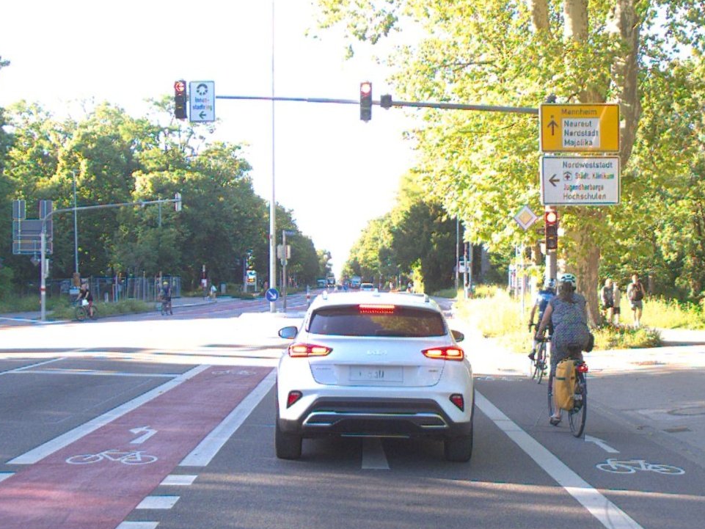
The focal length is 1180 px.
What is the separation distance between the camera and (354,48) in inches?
1139

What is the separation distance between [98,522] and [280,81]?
20208 mm

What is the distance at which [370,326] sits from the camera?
10.4 metres

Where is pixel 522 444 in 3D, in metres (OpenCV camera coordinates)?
(1.75, 1.76, 12.08)

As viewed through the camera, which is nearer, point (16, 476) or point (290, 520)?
point (290, 520)

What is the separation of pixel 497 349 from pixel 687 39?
8.41 meters

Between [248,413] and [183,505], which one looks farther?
[248,413]

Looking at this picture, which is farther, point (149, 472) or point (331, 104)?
point (331, 104)

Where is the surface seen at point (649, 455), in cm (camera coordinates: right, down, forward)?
(288, 177, 1138)

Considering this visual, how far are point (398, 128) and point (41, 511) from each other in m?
23.2

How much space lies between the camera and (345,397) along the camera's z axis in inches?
403

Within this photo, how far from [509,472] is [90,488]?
11.7ft

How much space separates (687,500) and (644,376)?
11272 millimetres

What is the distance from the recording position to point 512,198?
2812 cm

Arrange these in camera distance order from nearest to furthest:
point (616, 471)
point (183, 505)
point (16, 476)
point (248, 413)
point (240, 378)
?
point (183, 505) < point (16, 476) < point (616, 471) < point (248, 413) < point (240, 378)

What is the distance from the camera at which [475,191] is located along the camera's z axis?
29126mm

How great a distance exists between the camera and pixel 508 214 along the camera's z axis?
27822 millimetres

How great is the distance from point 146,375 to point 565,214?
12.0 m

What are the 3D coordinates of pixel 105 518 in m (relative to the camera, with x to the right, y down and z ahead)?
(-1.64, 1.61, 7.90)

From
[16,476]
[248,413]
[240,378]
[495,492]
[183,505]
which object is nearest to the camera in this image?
[183,505]

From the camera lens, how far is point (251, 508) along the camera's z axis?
8399mm

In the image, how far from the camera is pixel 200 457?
10831 millimetres

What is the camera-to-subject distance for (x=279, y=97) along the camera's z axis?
27.0 m
